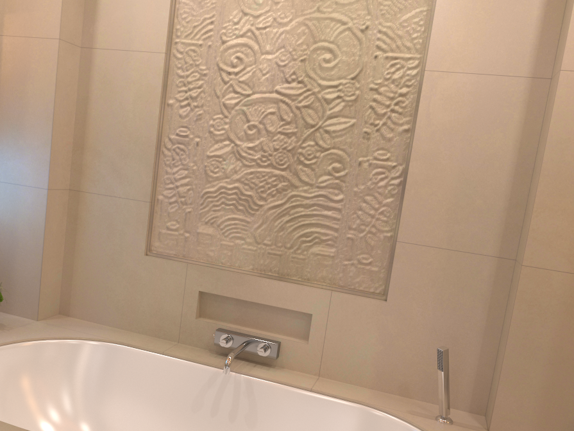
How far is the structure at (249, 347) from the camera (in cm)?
230.6
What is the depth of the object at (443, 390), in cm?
201.6
